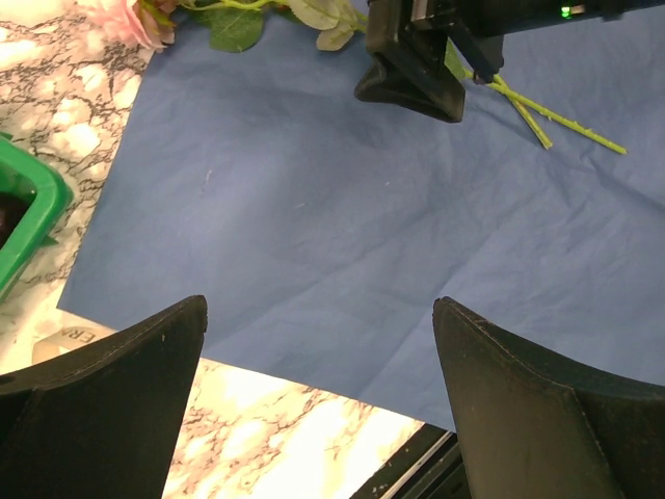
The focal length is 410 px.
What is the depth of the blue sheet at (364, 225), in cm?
33.5
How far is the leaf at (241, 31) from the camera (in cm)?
28.7
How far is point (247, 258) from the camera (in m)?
0.318
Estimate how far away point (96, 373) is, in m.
0.082
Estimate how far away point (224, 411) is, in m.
0.329
